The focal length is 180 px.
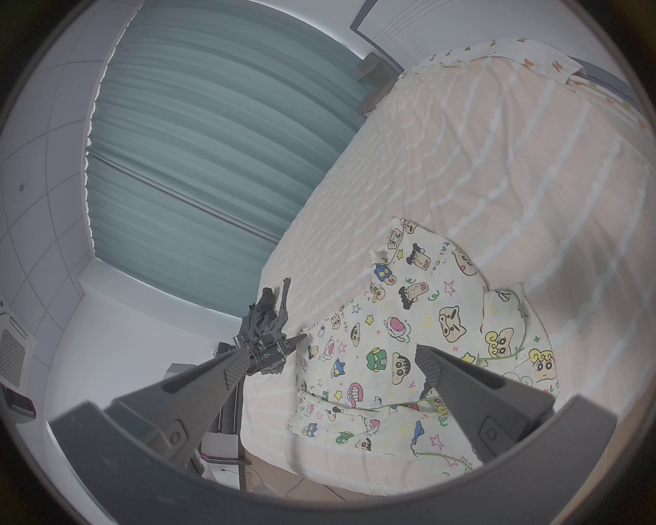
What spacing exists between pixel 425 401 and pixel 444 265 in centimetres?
21.9

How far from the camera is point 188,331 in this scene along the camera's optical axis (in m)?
1.92

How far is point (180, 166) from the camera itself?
1.14 meters

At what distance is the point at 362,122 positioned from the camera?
3.972 ft

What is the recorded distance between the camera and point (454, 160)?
0.987 ft

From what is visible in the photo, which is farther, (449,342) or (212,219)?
(212,219)

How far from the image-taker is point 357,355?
1.170 ft

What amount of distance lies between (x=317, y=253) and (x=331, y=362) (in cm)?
45.2

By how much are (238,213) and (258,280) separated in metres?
0.90

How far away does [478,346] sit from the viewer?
0.582 ft

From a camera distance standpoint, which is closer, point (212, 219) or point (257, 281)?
point (212, 219)

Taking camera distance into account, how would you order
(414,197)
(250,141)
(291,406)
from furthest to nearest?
(250,141) > (291,406) > (414,197)

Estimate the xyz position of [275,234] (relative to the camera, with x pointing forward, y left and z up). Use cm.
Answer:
(175.4, 52.9, 28.9)

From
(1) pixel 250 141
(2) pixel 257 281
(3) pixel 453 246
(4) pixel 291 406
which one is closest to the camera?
(3) pixel 453 246

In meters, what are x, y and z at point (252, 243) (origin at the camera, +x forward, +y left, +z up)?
(1.753, 0.785, 0.206)

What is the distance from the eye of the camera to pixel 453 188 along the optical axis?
295 millimetres

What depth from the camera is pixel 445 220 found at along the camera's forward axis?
0.964 feet

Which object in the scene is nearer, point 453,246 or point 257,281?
point 453,246

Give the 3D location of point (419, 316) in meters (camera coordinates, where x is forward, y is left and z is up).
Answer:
(0.281, -0.160, -0.093)

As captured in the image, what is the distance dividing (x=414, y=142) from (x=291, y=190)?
124.8 cm

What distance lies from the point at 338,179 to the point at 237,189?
1.01 meters

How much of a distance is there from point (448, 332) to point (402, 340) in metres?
0.09

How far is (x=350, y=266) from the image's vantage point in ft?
1.69
